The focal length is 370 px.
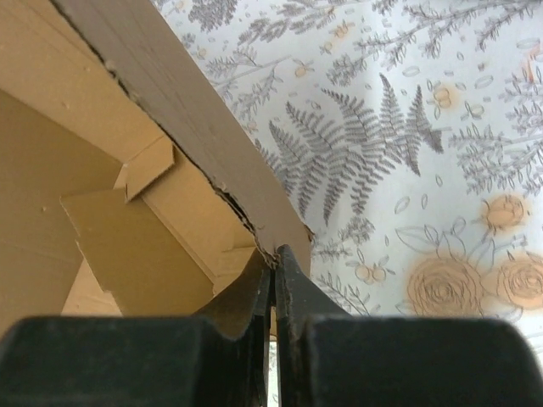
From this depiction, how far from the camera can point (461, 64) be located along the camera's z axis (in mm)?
232

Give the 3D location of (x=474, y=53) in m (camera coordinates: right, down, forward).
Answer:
(0.129, -0.095, 0.230)

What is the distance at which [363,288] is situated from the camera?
230mm

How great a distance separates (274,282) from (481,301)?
5.93 inches

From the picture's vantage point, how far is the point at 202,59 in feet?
1.10

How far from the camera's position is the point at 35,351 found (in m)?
0.03

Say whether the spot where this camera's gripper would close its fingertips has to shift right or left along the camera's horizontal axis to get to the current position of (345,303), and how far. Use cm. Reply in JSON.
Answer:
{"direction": "right", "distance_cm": 4.6}

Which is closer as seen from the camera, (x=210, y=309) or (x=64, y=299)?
(x=210, y=309)

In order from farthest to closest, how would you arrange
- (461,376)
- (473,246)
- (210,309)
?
(473,246) → (210,309) → (461,376)

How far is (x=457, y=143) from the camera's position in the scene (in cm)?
22.3

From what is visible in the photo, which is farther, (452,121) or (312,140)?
(312,140)

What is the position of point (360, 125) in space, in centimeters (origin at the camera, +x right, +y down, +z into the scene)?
(6.2, -5.4, 25.5)

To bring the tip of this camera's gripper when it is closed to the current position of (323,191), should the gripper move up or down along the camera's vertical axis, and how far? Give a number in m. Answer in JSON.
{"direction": "up", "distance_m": 0.029}

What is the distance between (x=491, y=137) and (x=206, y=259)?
192 millimetres

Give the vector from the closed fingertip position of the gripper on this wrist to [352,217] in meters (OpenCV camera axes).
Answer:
(0.053, -0.011, 0.094)

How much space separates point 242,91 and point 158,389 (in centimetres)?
29.9

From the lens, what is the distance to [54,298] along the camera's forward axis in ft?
0.80

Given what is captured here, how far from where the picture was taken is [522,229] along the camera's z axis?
199mm

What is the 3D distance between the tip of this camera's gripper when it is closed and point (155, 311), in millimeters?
102

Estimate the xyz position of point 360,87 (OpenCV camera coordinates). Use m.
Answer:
(0.063, -0.082, 0.260)

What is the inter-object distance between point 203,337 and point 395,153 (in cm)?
22.9

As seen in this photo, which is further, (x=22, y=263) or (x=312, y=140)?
(x=312, y=140)

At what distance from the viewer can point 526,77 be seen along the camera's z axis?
0.701 ft

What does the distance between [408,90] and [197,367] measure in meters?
0.25

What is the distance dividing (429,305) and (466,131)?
0.11 meters

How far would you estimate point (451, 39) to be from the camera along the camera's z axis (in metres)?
0.24

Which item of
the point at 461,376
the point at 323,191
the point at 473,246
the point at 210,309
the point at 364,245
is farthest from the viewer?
the point at 323,191
